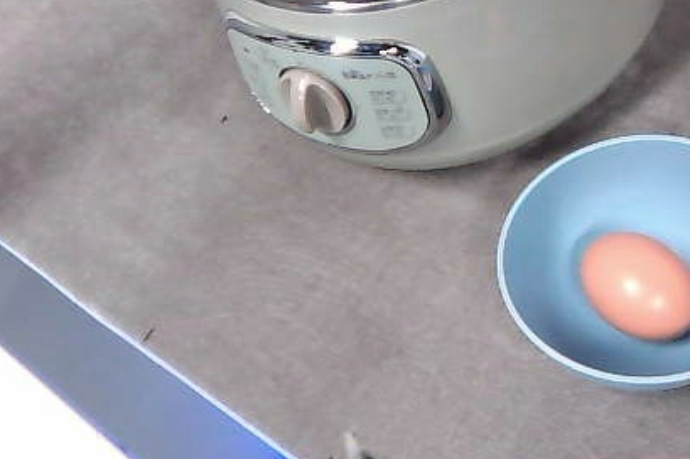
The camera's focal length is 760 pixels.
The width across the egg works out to 2.2 inches.
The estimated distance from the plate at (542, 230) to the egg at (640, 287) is 2.1 inches.
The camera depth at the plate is 14.4 inches.
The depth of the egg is 13.4 inches.
